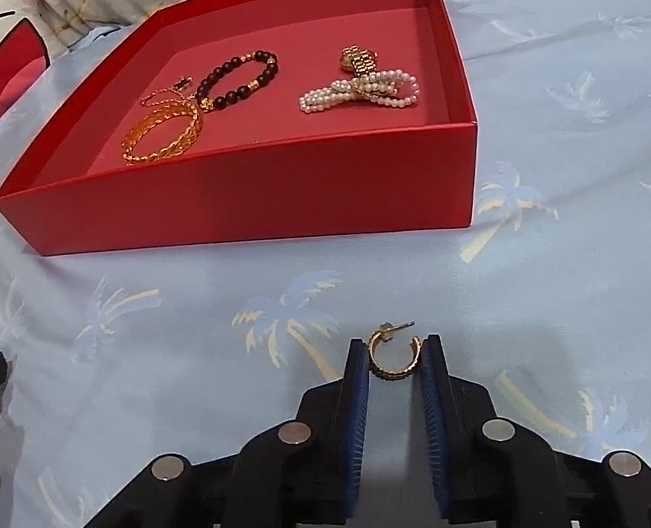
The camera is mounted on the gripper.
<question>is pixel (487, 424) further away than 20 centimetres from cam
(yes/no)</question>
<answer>No.</answer>
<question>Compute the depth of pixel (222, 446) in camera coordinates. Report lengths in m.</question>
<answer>About 0.124 metres.</answer>
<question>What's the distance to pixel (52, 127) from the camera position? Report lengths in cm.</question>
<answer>About 21.4 centimetres.</answer>
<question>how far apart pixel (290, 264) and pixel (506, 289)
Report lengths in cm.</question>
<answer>About 8.1 centimetres.</answer>
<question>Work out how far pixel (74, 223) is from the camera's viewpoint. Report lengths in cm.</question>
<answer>About 17.7 centimetres.</answer>
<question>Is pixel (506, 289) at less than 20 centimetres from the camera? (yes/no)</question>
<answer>Yes.</answer>
